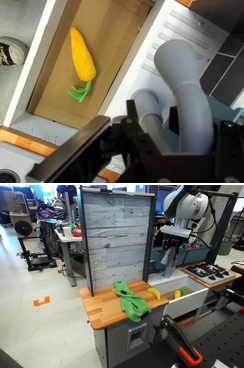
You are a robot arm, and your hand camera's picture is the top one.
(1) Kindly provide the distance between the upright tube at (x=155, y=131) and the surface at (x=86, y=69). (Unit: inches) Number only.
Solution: 7.8
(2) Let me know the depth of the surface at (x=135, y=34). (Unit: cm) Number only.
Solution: 39.2
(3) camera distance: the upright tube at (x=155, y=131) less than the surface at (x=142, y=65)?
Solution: Yes.
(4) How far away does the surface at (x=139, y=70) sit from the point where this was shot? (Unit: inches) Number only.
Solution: 12.2
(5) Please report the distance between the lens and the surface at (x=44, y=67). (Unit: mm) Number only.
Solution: 387
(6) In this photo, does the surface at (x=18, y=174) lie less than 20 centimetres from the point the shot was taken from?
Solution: No.
